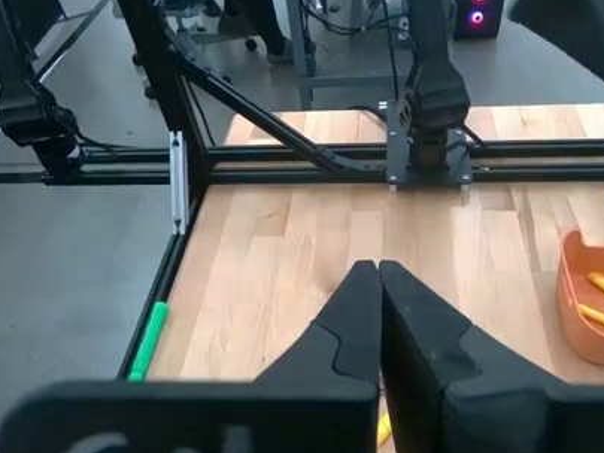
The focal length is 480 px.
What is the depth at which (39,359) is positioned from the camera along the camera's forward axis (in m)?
1.553

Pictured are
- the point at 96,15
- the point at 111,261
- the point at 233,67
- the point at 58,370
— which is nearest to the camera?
the point at 58,370

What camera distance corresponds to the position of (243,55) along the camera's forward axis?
2.611 m

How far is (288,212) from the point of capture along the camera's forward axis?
72.2 centimetres

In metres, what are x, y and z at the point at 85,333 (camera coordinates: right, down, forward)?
(-0.703, 0.346, 1.603)

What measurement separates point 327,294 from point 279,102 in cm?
179.3

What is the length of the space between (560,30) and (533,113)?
0.603 m

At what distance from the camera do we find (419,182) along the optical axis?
2.307 ft

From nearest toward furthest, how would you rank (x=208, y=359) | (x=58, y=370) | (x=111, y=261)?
(x=208, y=359) → (x=58, y=370) → (x=111, y=261)

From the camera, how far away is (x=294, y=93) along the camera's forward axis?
7.545 ft

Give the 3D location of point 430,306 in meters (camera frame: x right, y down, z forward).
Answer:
(0.022, 0.013, 0.081)

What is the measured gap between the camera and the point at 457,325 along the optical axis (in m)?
0.073

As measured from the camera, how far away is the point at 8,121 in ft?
2.348

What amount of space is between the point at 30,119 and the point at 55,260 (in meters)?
1.271

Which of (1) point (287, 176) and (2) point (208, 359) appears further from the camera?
(1) point (287, 176)

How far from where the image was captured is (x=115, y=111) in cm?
237.8

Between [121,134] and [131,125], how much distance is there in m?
0.071

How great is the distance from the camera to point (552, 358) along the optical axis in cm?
52.2

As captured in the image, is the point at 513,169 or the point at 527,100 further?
the point at 527,100

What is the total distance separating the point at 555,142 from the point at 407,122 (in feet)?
0.811

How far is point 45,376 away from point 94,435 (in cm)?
172.5

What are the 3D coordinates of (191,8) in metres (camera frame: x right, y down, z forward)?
(-0.500, -0.995, 2.163)

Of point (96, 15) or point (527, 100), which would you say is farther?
point (96, 15)
